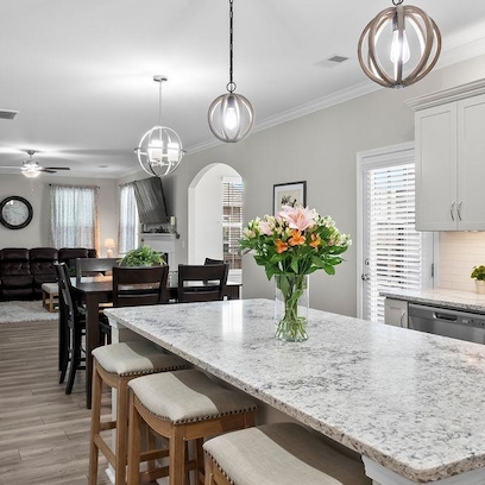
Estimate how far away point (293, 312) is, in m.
1.97
